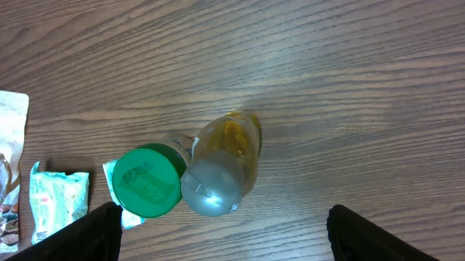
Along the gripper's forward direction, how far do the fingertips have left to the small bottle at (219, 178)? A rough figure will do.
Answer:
2 cm
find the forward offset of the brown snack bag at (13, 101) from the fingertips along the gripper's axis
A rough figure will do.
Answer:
22 cm
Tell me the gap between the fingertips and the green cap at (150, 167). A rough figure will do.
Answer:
13 cm
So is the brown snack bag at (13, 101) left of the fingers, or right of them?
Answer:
left
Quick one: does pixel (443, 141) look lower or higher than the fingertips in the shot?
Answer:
higher
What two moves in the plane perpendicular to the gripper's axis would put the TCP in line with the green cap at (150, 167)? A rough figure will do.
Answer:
7 cm left, 5 cm down
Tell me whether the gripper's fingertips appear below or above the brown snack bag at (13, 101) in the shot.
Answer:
below
